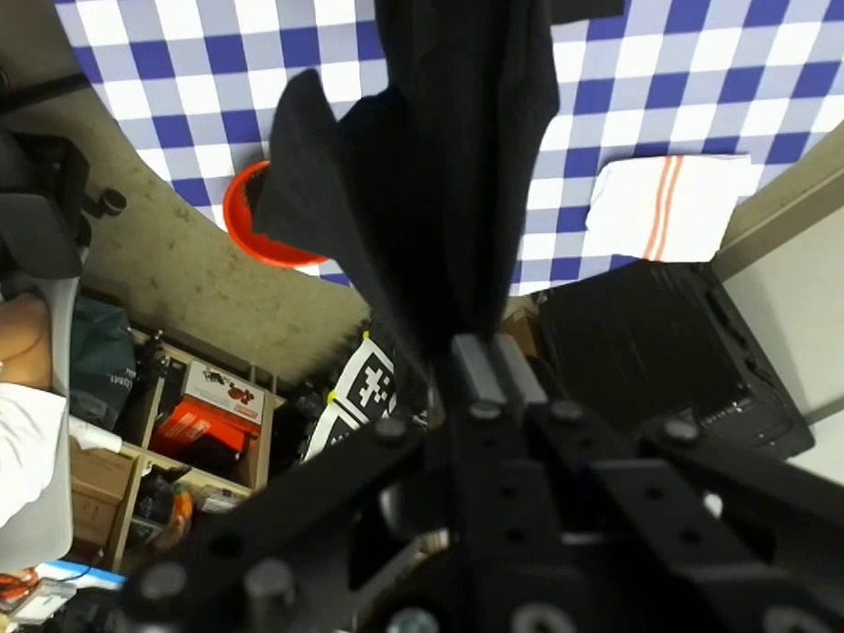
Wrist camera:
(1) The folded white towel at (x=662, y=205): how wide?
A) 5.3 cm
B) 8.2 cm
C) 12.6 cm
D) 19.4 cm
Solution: D
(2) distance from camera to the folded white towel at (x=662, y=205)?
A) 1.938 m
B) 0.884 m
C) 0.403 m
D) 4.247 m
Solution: B
